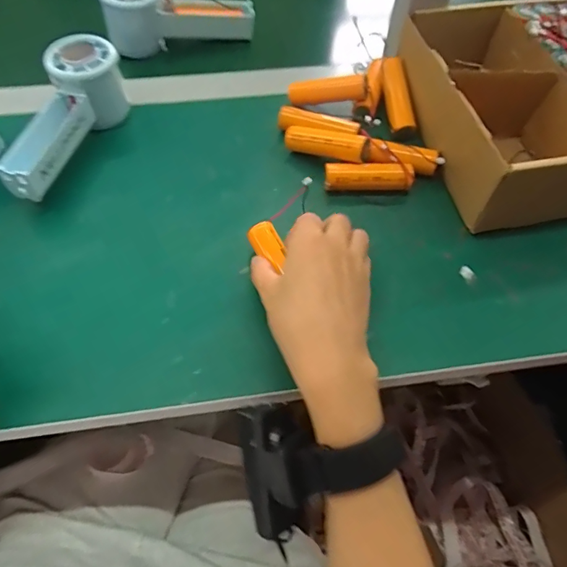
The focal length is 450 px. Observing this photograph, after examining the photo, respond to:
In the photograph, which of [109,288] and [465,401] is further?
[465,401]

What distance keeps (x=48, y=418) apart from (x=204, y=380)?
0.329 ft

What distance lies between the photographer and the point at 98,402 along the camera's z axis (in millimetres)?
293

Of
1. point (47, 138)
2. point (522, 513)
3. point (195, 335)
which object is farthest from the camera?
point (522, 513)

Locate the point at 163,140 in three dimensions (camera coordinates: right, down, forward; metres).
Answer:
(-0.110, -0.131, 0.414)

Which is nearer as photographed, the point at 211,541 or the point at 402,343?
the point at 402,343

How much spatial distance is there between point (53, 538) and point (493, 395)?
0.67 metres

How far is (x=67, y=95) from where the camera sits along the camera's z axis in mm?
383

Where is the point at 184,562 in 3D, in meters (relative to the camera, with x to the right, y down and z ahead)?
(-0.084, 0.236, 0.383)

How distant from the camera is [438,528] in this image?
67.7cm

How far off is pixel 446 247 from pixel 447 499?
0.52 meters

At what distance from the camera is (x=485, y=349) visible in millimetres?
318

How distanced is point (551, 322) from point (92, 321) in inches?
13.03

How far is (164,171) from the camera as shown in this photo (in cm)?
39.3

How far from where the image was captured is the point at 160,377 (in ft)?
0.99

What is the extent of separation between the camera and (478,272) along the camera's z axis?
1.147 feet

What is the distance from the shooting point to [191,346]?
315 millimetres

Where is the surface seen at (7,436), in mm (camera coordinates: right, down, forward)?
(-178, 99, 292)

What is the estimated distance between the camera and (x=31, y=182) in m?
0.35

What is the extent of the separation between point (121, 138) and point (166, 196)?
9.0cm

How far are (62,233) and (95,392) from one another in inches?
5.49

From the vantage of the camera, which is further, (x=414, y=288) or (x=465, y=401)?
(x=465, y=401)

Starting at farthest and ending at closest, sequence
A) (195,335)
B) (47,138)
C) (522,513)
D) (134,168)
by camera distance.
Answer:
1. (522,513)
2. (134,168)
3. (47,138)
4. (195,335)
